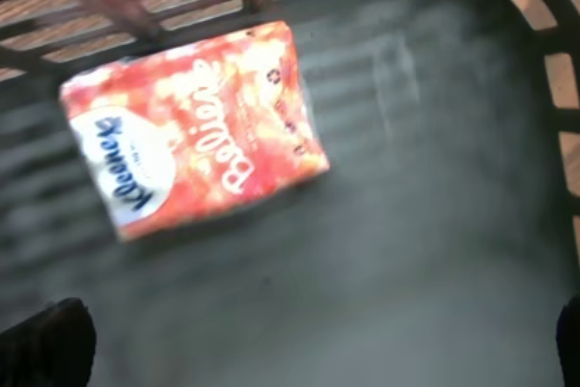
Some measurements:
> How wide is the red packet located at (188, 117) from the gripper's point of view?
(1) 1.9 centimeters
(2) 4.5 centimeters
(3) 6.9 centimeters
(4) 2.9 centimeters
(3)
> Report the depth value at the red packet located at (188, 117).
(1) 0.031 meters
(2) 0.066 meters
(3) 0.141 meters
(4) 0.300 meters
(3)
